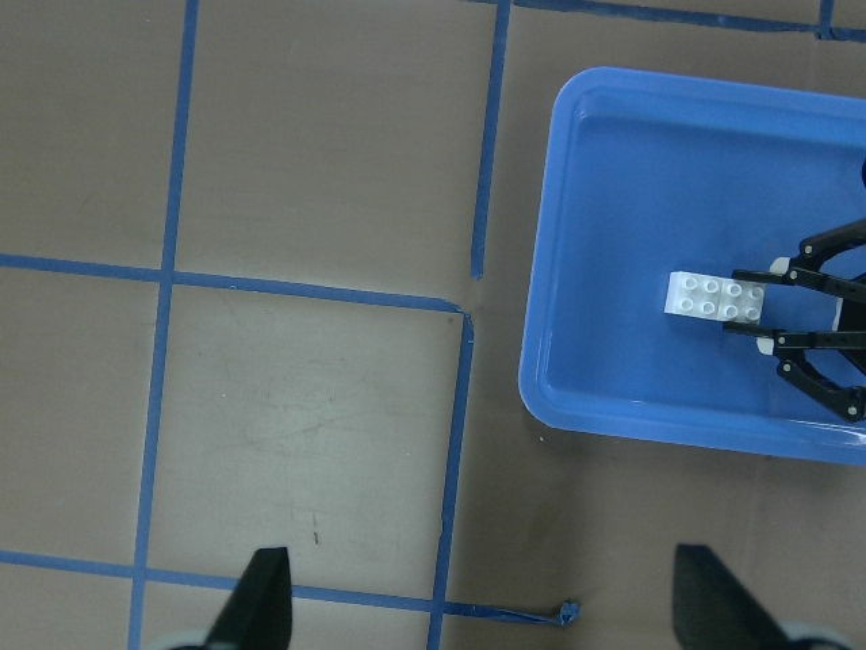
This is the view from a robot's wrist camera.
### hmm, the tray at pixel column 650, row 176... left of my hand or right?
[A] left [B] right
B

### How far forward along the tool axis does the tray sit relative to the gripper's fingertips?
[A] 61 centimetres [B] 19 centimetres [C] 34 centimetres
C

### To have my jaws aim straight at the tray, which way in my camera view: up or down?
[A] down [B] up
B

